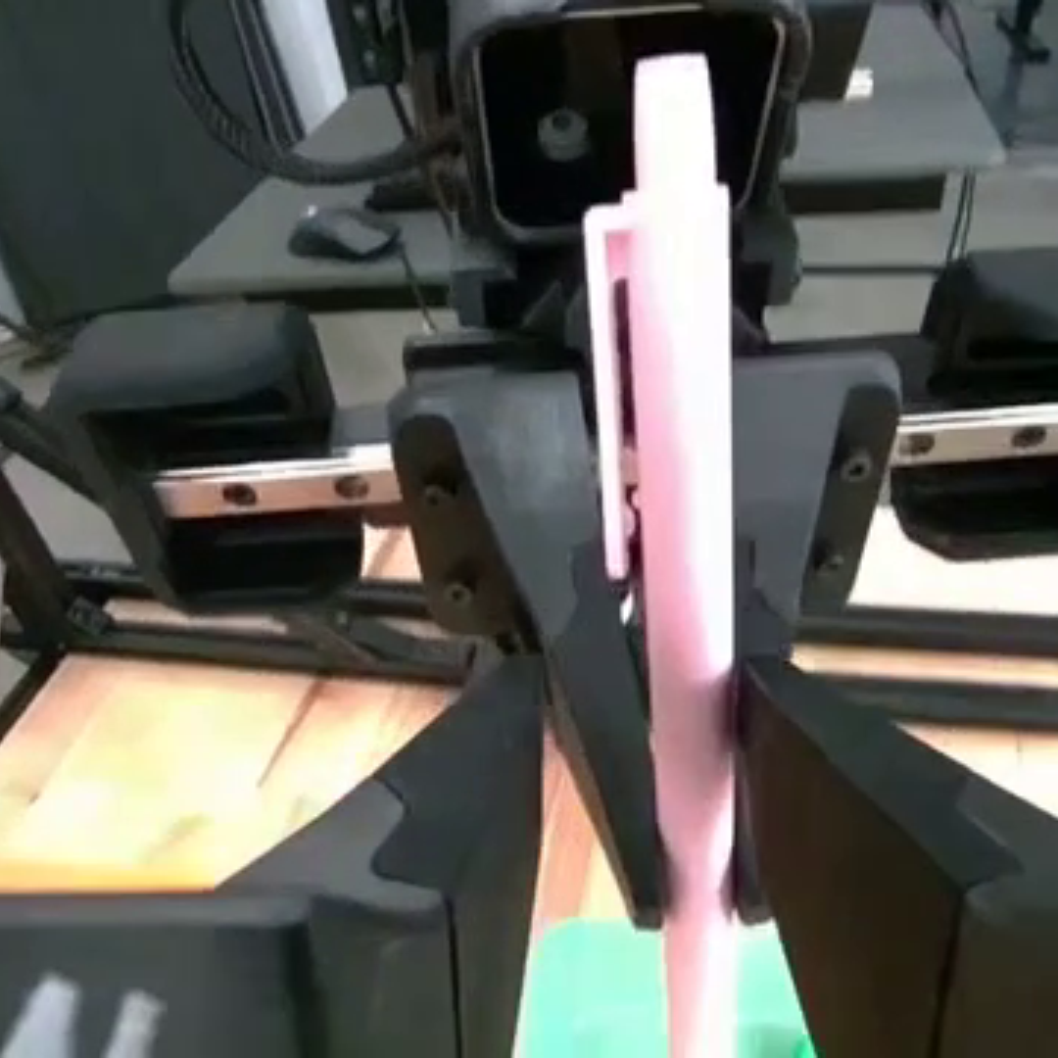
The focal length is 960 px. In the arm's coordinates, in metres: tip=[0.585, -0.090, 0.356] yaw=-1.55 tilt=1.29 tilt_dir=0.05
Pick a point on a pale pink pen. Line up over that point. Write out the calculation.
Pale pink pen: pixel (650, 236)
Going straight down, the gripper lands at: (661, 824)
Offset right in the image ≈ 0.002 m
Offset up in the image ≈ 0.020 m
Image right, in the arm's axes = (cos(yaw), sin(yaw)) = (cos(-1.55), sin(-1.55)) = (0.021, -1.000)
Image up, in the arm's axes = (-sin(yaw), cos(yaw)) = (1.000, 0.021)
Move = offset right · image right + offset up · image up = 0.002 · (0.021, -1.000) + 0.020 · (1.000, 0.021) = (0.020, -0.002) m
Target = tip + move = (0.585, -0.090) + (0.020, -0.002) = (0.605, -0.092) m
Distance to move = √(0.020² + (-0.002)²) = 0.02010 m
Lined up already (within 0.02 m)? 0.02010 ≥ 0.02, so no
